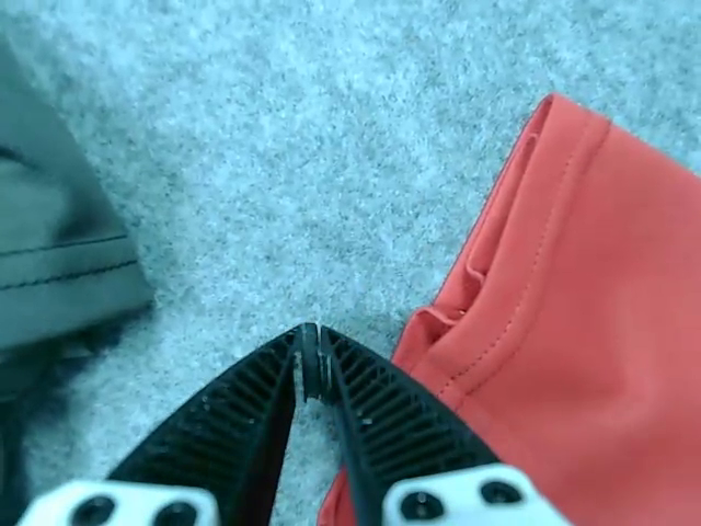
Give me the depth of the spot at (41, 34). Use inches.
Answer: 5.3 in
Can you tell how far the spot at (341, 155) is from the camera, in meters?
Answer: 0.139 m
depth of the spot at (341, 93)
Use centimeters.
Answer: 14.0 cm
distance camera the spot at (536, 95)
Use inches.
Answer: 5.7 in
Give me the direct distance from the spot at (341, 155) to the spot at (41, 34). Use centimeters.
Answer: 8.8 cm
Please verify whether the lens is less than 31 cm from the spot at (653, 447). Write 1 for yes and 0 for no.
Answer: 1
